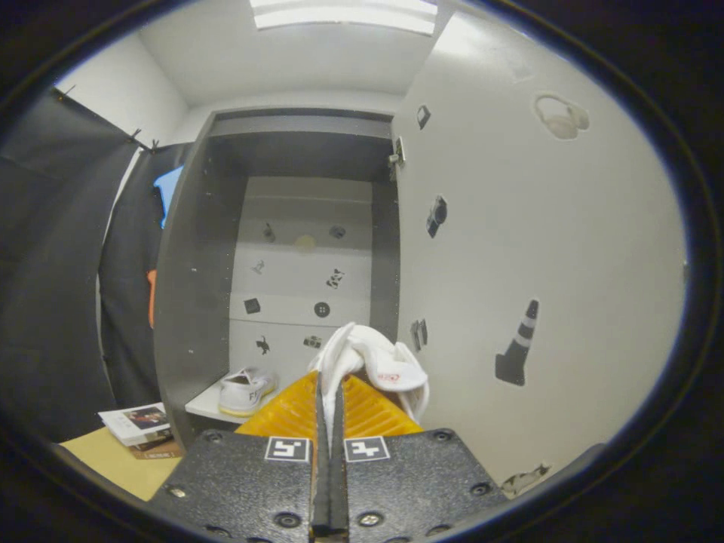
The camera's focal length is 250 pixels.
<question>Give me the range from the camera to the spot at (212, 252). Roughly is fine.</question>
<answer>17 in</answer>
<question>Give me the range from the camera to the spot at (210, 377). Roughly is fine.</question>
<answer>16 in</answer>
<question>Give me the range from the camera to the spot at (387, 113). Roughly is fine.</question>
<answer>15 in</answer>
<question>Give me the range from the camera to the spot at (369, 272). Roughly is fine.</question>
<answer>25 in</answer>
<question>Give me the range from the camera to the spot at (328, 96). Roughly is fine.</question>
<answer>54 in</answer>
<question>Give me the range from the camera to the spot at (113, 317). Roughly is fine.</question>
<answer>23 in</answer>
